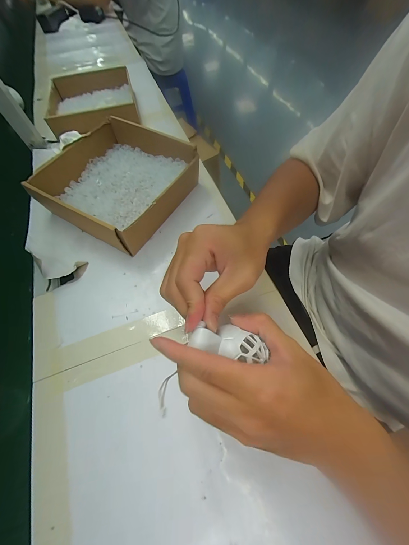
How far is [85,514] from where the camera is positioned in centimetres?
21.5

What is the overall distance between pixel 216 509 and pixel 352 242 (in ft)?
1.091

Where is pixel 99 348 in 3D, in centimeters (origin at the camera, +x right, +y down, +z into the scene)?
(-13.7, 9.8, 29.0)

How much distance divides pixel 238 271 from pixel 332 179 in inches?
9.23

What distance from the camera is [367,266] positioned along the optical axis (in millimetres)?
283

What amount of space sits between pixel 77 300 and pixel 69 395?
12.2 centimetres

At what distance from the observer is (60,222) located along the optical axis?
40.1 centimetres

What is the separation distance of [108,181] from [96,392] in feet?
1.154

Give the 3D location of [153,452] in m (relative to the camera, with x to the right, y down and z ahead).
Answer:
(-0.054, 0.193, 0.239)

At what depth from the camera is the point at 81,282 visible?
0.337m

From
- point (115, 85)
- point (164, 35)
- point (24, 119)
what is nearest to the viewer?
point (24, 119)

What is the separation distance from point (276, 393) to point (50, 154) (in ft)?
2.031

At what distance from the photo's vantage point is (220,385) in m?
0.153

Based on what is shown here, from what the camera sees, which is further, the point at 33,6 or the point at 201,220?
the point at 33,6

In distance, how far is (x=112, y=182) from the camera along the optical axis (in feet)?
1.372

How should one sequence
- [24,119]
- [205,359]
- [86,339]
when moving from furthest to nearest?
[24,119] > [86,339] > [205,359]

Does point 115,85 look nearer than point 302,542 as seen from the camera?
No

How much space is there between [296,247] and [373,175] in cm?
25.3

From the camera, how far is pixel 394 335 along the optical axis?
26.3 centimetres

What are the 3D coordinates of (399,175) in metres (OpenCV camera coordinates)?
(0.191, -0.095, 0.219)

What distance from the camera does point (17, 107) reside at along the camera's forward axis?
43.0 cm

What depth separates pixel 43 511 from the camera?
0.220 metres

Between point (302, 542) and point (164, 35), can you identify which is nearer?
point (302, 542)
